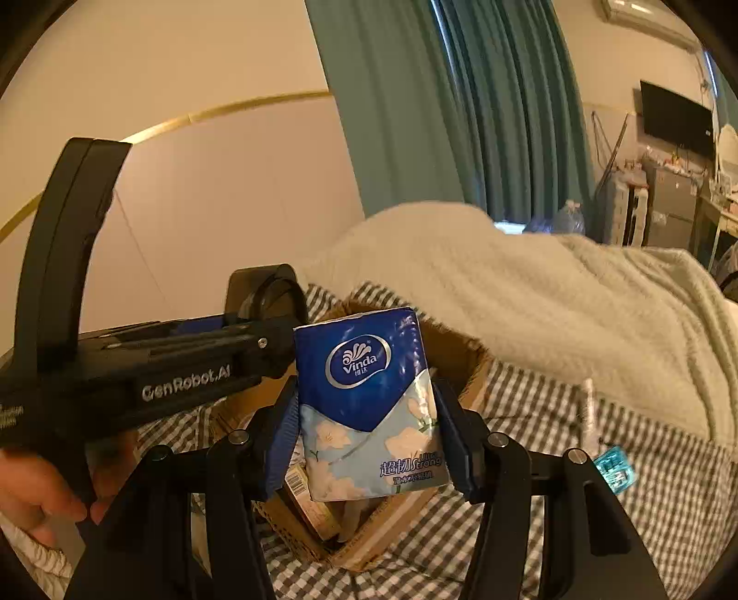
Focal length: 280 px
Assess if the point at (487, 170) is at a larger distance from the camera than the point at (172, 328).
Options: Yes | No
Yes
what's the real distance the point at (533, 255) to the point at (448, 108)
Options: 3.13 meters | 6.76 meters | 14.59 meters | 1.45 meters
1.45 meters
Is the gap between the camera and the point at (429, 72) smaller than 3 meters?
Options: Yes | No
Yes
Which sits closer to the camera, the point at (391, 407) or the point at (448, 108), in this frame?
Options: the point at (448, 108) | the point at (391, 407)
the point at (391, 407)
